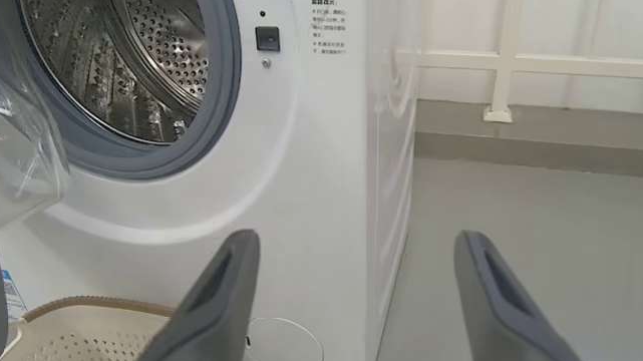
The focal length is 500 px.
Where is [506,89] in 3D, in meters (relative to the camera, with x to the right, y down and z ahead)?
(0.442, -0.217, 1.168)

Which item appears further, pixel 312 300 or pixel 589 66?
pixel 589 66

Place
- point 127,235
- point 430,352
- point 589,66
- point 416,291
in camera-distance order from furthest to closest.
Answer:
point 589,66
point 416,291
point 430,352
point 127,235

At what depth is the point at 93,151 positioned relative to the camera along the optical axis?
56.9 cm

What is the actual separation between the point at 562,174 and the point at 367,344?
760 millimetres

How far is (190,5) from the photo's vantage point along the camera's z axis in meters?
0.761

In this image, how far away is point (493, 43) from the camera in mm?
1175

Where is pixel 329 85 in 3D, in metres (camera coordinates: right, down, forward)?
(0.007, -0.081, 0.423)

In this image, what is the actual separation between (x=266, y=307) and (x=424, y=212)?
20.24 inches

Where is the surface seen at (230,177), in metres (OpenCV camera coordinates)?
(-0.095, -0.002, 0.520)

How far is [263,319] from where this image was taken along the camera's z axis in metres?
0.588

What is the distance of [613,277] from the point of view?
0.802 meters

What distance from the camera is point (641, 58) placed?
3.586 ft

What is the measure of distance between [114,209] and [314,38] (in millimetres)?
333

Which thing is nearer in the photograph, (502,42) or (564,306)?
(564,306)

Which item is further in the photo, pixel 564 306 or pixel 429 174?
pixel 429 174

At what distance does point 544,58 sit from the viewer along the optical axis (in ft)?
3.632

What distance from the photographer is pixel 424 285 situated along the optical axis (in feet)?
2.646

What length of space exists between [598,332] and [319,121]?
0.548 metres

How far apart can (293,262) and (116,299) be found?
0.840ft

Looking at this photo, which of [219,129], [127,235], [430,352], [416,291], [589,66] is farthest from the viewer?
[589,66]

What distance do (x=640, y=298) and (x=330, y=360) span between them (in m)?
0.514

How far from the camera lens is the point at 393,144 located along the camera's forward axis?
0.602 meters
